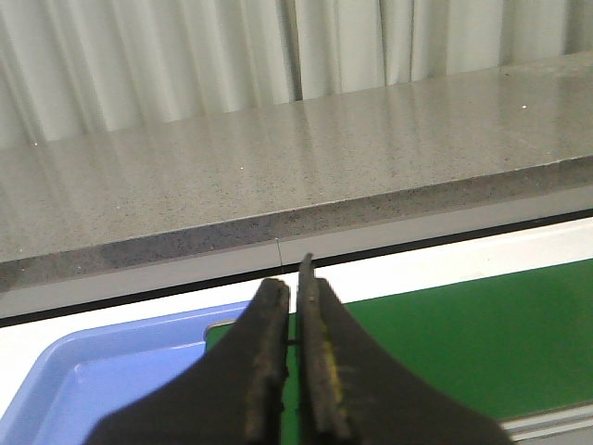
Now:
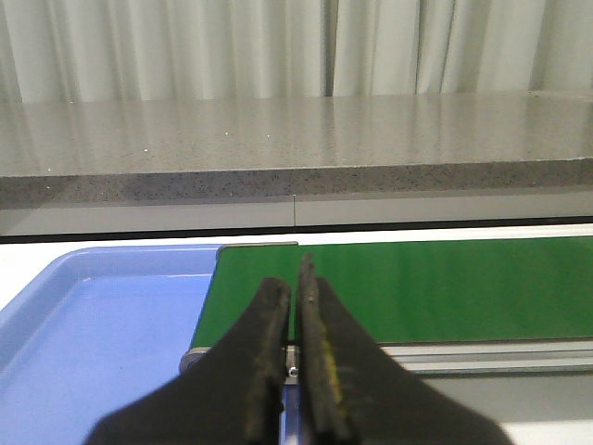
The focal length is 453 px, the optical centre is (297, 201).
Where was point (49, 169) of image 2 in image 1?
[21, 249]
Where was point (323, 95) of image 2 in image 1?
[293, 100]
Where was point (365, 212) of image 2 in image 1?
[350, 244]
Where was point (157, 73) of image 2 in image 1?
[119, 102]
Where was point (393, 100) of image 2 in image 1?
[364, 98]
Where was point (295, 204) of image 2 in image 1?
[279, 244]
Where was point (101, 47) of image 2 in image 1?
[57, 84]
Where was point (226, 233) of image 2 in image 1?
[212, 283]
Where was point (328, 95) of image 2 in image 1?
[298, 98]
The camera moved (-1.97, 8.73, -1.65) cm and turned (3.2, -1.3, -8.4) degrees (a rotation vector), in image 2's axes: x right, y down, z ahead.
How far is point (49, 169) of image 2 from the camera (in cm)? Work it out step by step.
Same point in image 1: (21, 249)
Lens distortion: small
With the camera's turn undone = (21, 249) rotated by (-3.2, 1.3, 8.4) degrees = (28, 234)
Shift in y = 234 - 169 = 65 px
Pixels from centre = 234 - 201 = 33 px
Depth = (focal length · move down - pixels from centre · move ahead) / shift = (453 · 8.73 - 33 · (-1.65)) / 65 = (3954.69 - (-54.45)) / 65 = 4009.14 / 65 = 61.7 cm
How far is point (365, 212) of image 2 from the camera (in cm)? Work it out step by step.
Same point in image 1: (350, 244)
Lens distortion: small
With the camera's turn undone = (350, 244) rotated by (-3.2, 1.3, 8.4) degrees = (352, 278)
Shift in y = 278 - 212 = 66 px
Pixels from centre = 278 - 201 = 77 px
Depth = (focal length · move down - pixels from centre · move ahead) / shift = (453 · 8.73 - 77 · (-1.65)) / 66 = (3954.69 - (-127.05)) / 66 = 4081.74 / 66 = 61.8 cm
